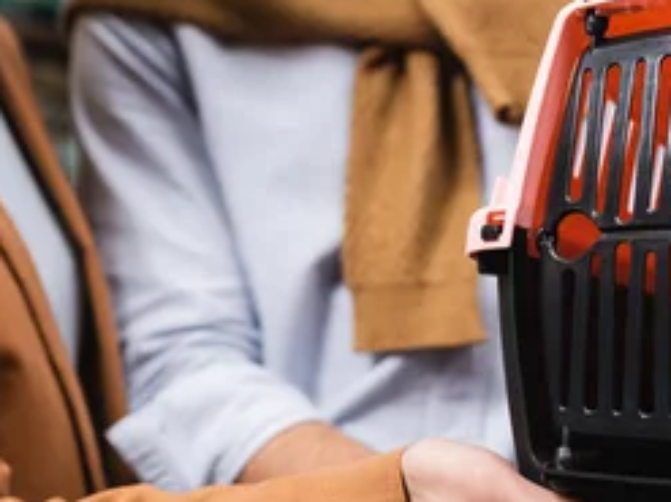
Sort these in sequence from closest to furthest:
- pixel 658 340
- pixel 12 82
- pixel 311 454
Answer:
pixel 658 340 → pixel 311 454 → pixel 12 82

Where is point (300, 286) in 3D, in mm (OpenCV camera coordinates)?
(-25, 25, 1036)

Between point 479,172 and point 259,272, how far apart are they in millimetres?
177

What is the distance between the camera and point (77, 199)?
1110mm

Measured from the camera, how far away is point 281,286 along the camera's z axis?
1.04m

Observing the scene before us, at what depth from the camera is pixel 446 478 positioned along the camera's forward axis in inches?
27.4

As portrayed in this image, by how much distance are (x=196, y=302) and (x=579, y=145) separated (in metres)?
0.46

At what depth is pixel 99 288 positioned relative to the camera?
1.04 meters

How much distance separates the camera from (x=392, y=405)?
40.4 inches

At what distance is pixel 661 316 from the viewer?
0.59 m

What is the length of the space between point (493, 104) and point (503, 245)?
353mm

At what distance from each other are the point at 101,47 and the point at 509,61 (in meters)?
0.32

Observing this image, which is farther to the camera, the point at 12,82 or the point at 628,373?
the point at 12,82

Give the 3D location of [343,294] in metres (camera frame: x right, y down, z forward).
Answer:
(0.01, 0.03, 1.04)

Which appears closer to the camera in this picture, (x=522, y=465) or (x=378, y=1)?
(x=522, y=465)

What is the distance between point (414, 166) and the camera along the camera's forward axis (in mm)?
1002

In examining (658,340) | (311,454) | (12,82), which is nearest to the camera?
(658,340)

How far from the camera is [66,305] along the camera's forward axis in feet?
3.38

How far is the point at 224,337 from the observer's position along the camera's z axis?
1.04m

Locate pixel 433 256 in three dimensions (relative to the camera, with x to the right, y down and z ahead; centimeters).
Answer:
(7, 0, 100)

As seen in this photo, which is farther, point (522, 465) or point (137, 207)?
point (137, 207)

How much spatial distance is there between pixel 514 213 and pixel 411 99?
395 millimetres

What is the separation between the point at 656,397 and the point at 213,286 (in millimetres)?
516
